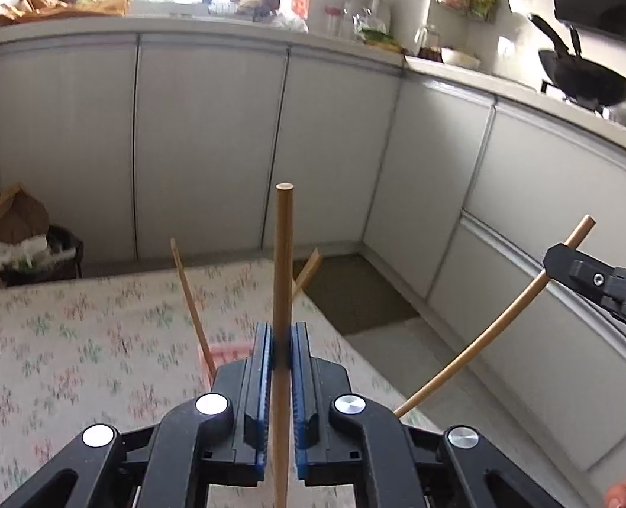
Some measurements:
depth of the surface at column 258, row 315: 0.583 m
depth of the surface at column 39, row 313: 0.453 m
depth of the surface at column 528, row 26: 1.076 m
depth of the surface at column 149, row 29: 0.678 m
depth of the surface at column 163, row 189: 0.926 m
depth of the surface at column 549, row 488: 0.635 m
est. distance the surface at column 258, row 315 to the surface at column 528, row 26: 1.495 m
